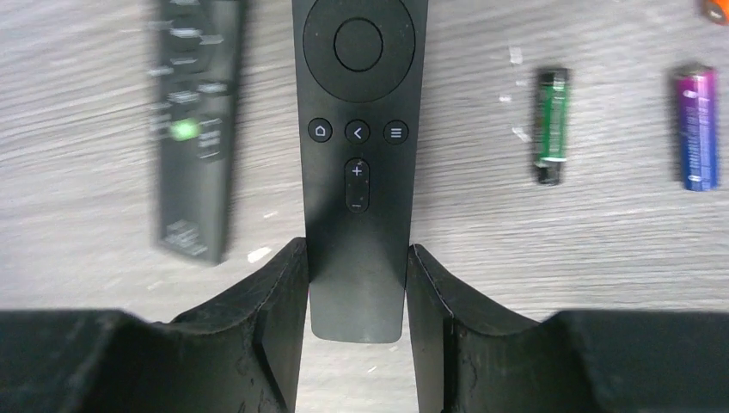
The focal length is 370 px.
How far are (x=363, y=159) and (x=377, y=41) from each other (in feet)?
0.115

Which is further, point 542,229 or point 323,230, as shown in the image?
point 542,229

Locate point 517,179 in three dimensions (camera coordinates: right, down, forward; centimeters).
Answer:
(6.3, -1.2, 15.5)

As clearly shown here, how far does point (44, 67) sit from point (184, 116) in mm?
86

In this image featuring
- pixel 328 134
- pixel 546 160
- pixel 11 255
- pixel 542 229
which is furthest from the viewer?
pixel 11 255

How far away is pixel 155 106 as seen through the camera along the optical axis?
159 millimetres

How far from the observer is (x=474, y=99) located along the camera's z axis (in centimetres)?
14.5

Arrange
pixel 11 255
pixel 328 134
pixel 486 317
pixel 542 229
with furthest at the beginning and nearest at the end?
pixel 11 255, pixel 542 229, pixel 328 134, pixel 486 317

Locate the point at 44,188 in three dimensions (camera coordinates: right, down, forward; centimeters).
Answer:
(-18.7, -1.1, 21.3)

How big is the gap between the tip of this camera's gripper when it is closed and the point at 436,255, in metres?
0.047

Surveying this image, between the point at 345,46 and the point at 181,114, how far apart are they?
91 mm

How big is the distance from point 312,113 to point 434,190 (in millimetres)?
72

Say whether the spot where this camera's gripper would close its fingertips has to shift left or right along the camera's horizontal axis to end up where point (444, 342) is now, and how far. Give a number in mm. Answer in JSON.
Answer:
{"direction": "right", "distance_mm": 20}

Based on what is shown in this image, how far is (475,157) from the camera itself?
0.508ft

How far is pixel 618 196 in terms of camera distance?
0.150 meters

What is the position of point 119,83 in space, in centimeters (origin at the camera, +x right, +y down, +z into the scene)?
(-11.7, -5.9, 17.4)

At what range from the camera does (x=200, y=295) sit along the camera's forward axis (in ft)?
0.735

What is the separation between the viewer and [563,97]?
132mm

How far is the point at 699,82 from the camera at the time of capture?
0.120 meters

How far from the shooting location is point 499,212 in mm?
163

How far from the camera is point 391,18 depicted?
0.329 ft

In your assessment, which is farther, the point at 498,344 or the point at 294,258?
the point at 294,258

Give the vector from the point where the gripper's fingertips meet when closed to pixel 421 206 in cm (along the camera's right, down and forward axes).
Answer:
(2.8, -1.8, 2.0)

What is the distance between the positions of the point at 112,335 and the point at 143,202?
191mm

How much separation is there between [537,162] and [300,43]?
9.8cm

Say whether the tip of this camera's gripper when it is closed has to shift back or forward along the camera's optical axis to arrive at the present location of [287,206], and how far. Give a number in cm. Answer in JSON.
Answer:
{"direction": "forward", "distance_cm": 3.5}
